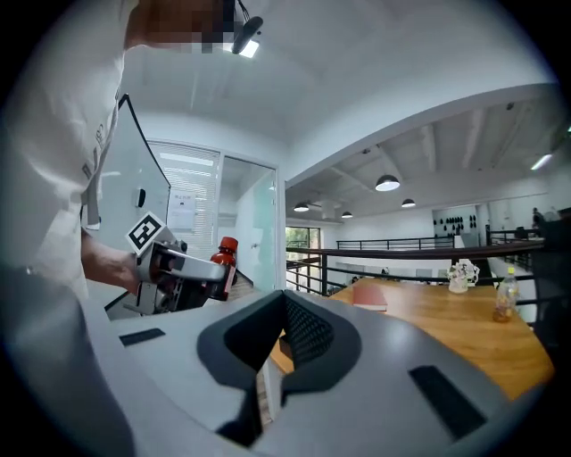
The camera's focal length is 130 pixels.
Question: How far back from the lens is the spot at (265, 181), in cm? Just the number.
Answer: 231.8

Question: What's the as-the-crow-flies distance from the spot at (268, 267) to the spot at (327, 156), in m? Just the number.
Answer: 1.942

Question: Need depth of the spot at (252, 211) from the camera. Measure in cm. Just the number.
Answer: 237.6

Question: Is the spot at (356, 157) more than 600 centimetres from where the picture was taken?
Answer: Nope

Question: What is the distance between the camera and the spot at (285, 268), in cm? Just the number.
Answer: 214.1

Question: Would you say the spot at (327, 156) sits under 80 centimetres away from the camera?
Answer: Nope

